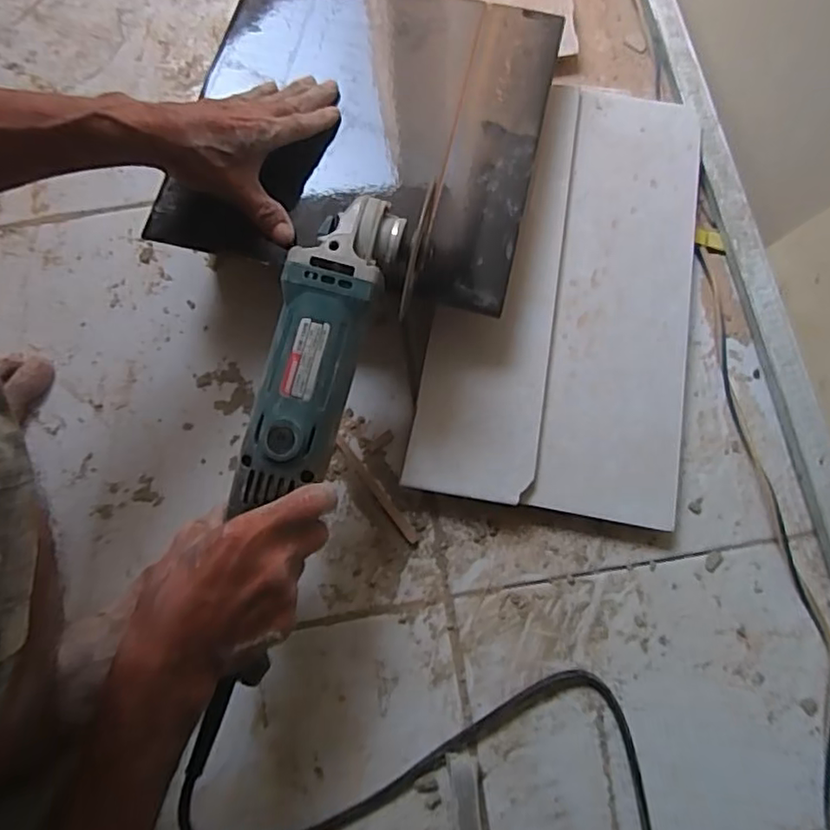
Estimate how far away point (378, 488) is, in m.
0.506
